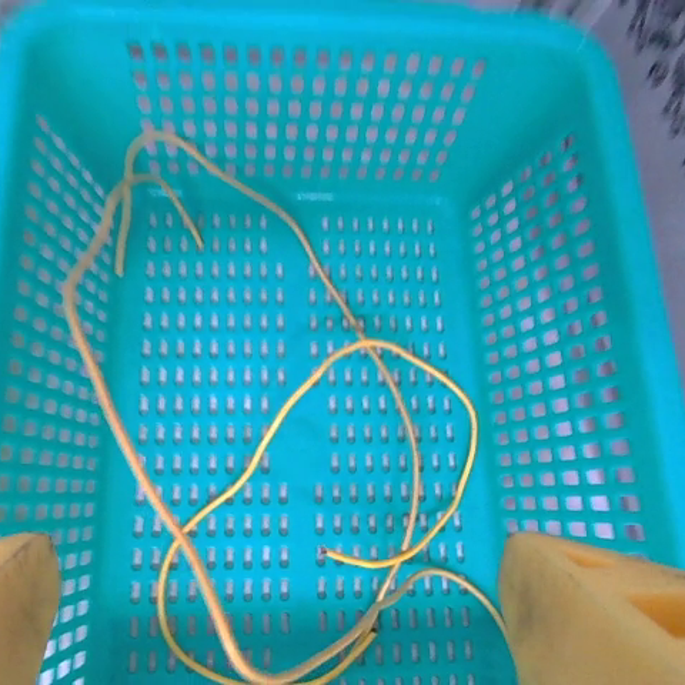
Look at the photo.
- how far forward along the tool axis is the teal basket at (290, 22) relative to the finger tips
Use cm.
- Projected onto the approach axis, the distance from the fingertips to the teal basket at (290, 22) comes to 20.7 cm.
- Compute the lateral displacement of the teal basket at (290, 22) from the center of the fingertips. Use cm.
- The lateral shift required before the jaws line up with the teal basket at (290, 22) is 0.7 cm right.
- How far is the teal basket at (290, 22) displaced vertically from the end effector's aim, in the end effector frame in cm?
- The gripper's vertical error to the teal basket at (290, 22), expressed in its own frame, is 9.5 cm up.
